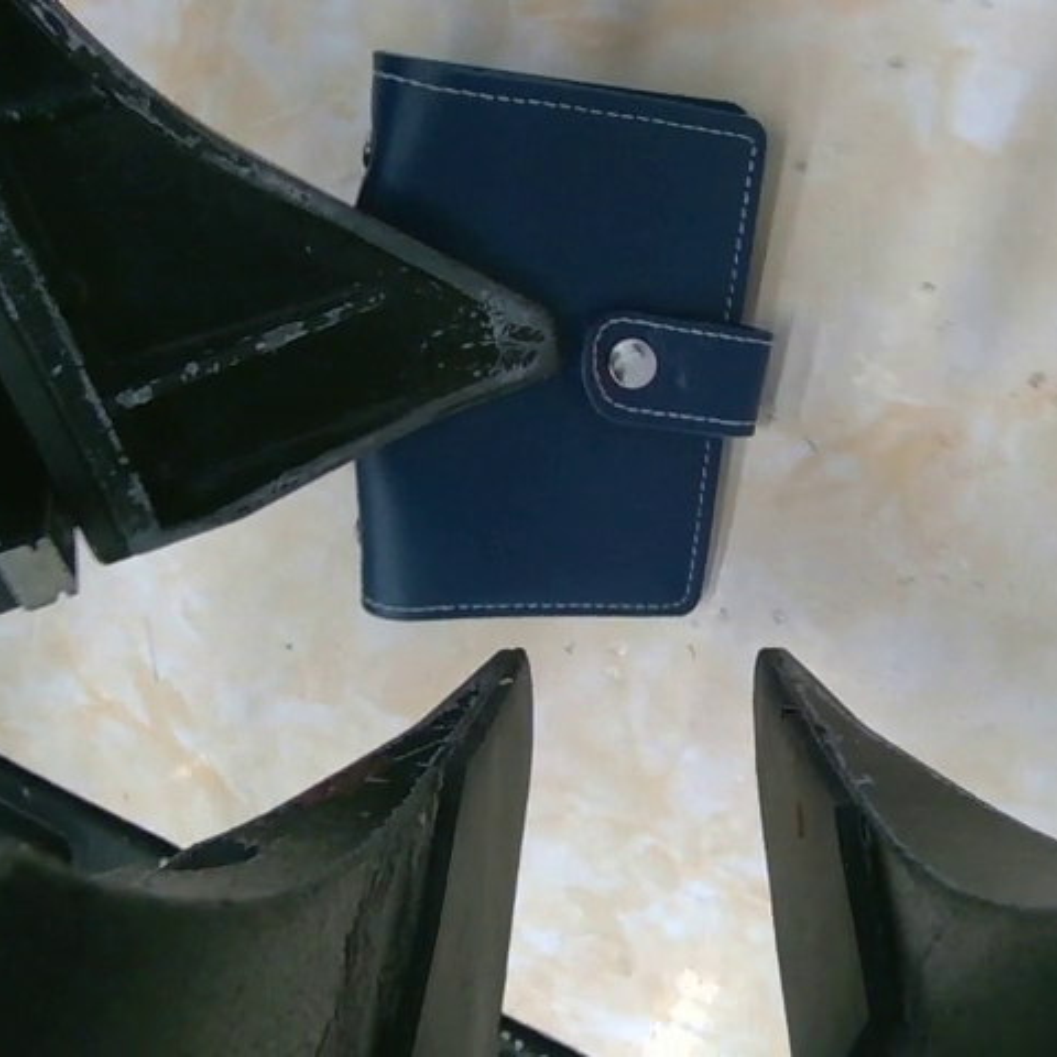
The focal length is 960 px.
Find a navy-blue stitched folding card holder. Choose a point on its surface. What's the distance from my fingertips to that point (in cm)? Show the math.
Where the fingertips would meet: pixel (642, 666), depth ≈ 14.9 cm
Navy-blue stitched folding card holder: pixel (580, 186), depth ≈ 17.3 cm
Forward = object depth − fingertip depth = 17.3 − 14.9 = 2.4 cm
Right of the fingertips ≈ -1.2 cm
Down from the fingertips ≈ -8.4 cm
Total distance = √(forward² + right² + down²) = √(2.4² + (-1.2)² + (-8.4)²) = 8.8 cm
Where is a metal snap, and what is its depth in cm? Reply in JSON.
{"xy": [630, 357], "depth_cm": 18.5}
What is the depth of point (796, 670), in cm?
12.9
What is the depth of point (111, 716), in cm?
28.4
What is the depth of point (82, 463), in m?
0.14
